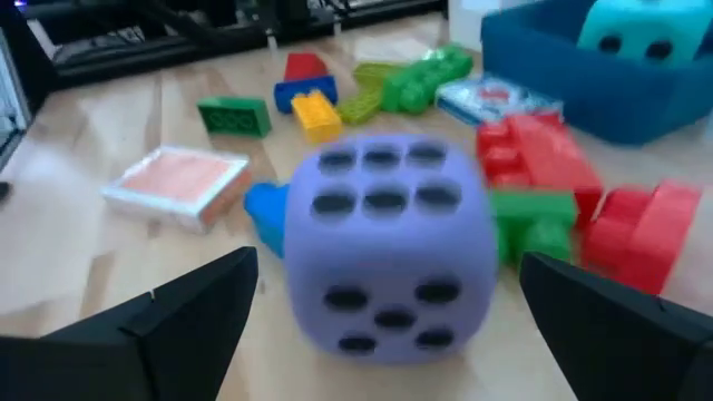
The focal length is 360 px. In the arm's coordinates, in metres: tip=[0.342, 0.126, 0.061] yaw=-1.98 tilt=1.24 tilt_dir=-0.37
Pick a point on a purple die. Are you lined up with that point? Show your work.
Purple die: at (384, 245)
Spot straight below the gripper: (392, 262)
Offset right in the image ≈ -0.002 m
Offset up in the image ≈ 0.000 m
Image right, in the arm's axes = (cos(yaw), sin(yaw)) = (cos(-1.98), sin(-1.98)) = (-0.398, -0.917)
Image up, in the arm's axes = (-sin(yaw), cos(yaw)) = (0.917, -0.398)
Move = offset right · image right + offset up · image up = -0.002 · (-0.398, -0.917) + 0.000 · (0.917, -0.398) = (0.001, 0.002) m
Goal = tip + move = (0.342, 0.126) + (0.001, 0.002) = (0.343, 0.128) m
Distance to move = √(0.001² + 0.002²) = 0.002 m
Lined up (within 0.02 m)? 0.002 < 0.02, so yes
